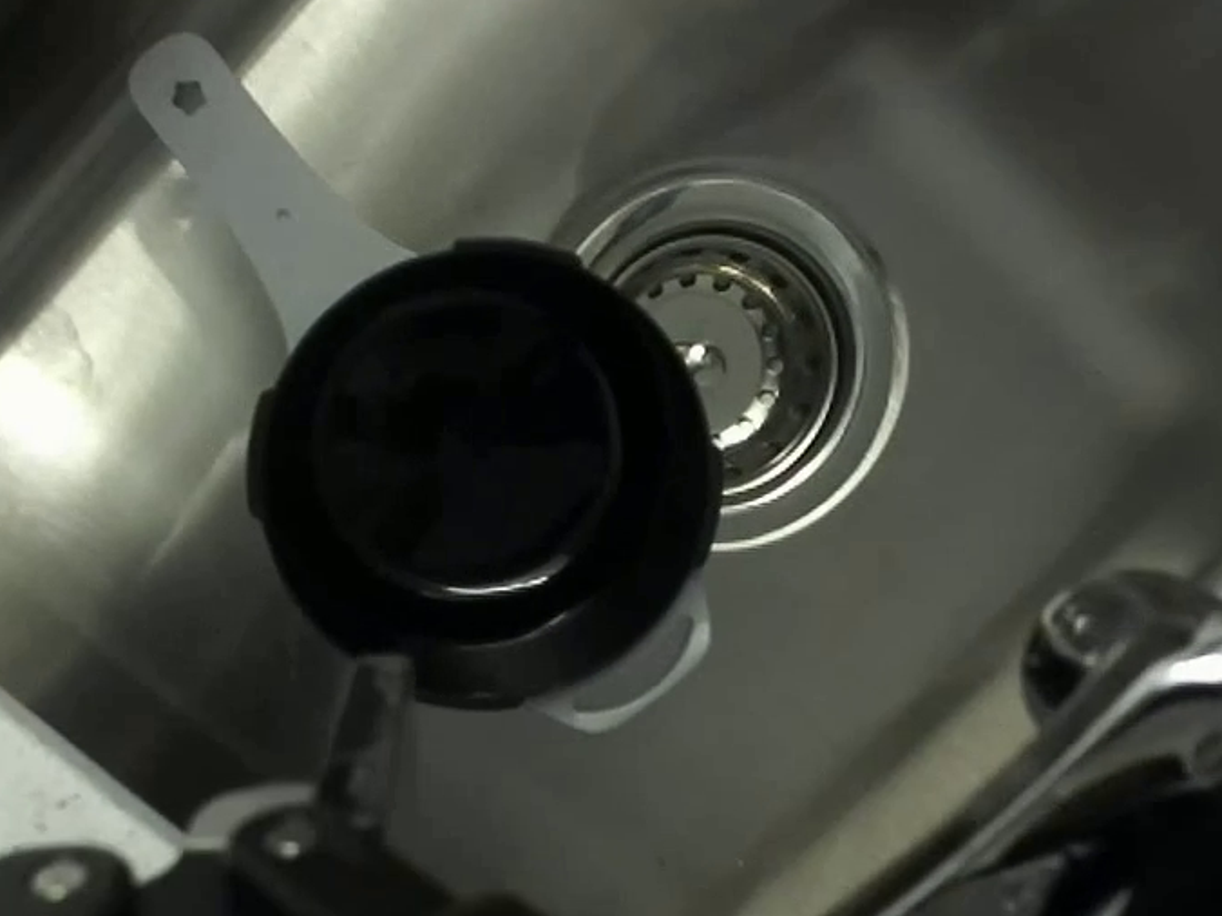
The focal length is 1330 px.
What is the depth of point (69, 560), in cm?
38.7
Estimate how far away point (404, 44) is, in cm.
37.5
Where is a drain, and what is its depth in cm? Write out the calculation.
Location: (730, 257)
Endpoints: (691, 175), (843, 500)
Apparent size = √((843 − 691)² + (500 − 175)²) = 359 px
True size ≈ 11.2 cm
Depth = focal length × true size / apparent size = 1330 × 11.2 / 359 = 41.5 cm
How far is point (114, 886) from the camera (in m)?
0.108
